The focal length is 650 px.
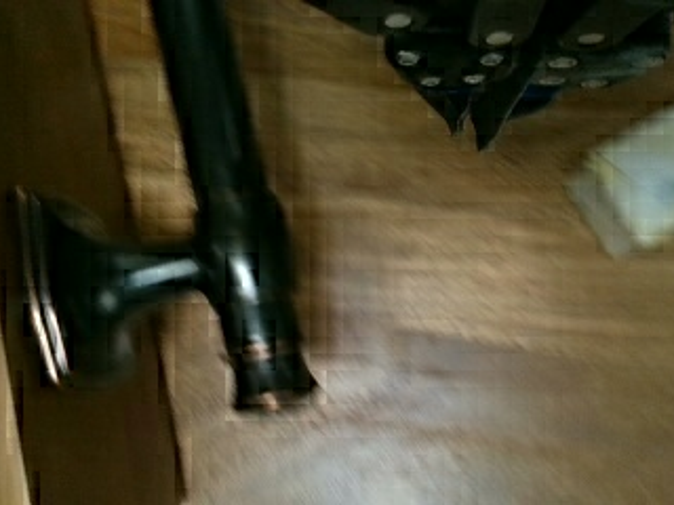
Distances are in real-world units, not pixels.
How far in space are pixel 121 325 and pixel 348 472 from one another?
105mm

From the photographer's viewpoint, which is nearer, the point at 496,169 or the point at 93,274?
the point at 93,274

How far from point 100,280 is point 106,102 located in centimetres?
11.0

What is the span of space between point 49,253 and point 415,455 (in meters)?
0.141

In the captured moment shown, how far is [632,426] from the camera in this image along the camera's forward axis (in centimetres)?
22.7

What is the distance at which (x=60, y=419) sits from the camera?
163 millimetres

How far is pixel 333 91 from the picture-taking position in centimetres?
24.6

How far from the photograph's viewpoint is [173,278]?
0.575 ft

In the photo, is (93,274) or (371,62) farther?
(371,62)

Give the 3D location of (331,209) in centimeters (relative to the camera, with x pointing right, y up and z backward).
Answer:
(-0.2, 1.6, -24.3)

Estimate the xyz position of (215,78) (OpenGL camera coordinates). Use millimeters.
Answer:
(-34, 49, -182)

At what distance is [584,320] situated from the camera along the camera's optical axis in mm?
233

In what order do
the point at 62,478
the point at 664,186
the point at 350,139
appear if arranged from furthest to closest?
the point at 350,139 → the point at 664,186 → the point at 62,478

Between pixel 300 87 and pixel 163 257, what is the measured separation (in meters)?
0.102

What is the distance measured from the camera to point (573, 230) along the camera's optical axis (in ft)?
0.774

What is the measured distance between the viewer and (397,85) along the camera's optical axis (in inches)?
9.65

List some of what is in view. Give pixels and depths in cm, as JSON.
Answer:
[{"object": "handle bar", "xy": [226, 211], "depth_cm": 17.7}]

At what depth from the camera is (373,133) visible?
0.800 ft
